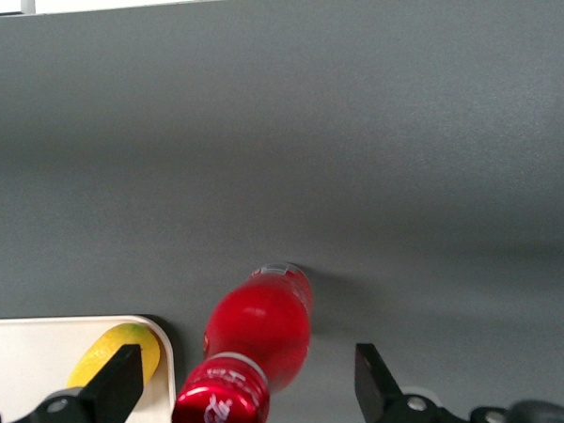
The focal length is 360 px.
Question: TCP to the coke bottle near column 258, row 330, side/vertical/depth components in m?
Answer: 0.006 m right, then 0.011 m up, then 0.005 m back

